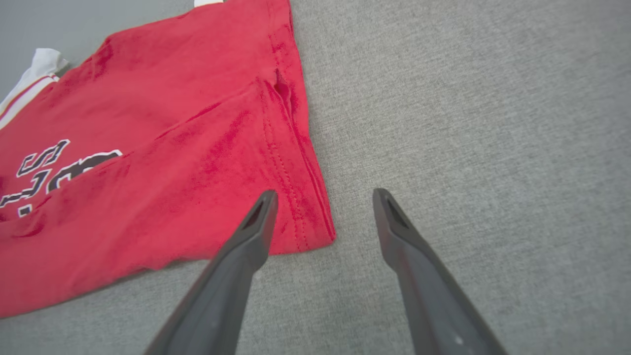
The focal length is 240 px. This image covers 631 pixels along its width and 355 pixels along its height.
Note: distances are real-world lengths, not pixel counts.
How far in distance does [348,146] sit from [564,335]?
12.2 cm

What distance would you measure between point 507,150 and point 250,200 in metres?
0.13

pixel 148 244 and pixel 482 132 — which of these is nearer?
pixel 482 132

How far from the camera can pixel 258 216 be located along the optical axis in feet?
0.30

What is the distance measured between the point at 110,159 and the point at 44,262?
88 mm

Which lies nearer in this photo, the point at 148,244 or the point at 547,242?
the point at 547,242

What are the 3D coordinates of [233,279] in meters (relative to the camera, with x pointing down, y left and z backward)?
(0.030, 0.023, -0.069)

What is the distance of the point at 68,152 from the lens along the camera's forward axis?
0.20m

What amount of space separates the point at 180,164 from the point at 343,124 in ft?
0.34

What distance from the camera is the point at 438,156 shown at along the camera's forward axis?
0.12m

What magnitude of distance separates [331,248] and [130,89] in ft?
0.70

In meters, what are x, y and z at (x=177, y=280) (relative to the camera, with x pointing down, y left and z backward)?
(0.062, 0.079, -0.140)

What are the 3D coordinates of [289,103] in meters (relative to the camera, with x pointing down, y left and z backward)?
(-0.044, 0.015, -0.150)

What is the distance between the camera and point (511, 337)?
9.4 centimetres

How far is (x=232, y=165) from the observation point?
5.77 inches

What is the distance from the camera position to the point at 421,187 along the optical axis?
0.390ft

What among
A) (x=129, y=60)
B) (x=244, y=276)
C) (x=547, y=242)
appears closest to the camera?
(x=244, y=276)

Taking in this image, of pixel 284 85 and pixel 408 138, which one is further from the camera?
pixel 284 85

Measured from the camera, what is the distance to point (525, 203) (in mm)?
105

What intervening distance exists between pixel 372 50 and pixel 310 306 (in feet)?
0.50

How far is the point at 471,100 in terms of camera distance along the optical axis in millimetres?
126

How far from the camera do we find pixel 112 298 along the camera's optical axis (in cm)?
14.7

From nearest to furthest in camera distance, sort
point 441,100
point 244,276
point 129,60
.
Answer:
1. point 244,276
2. point 441,100
3. point 129,60
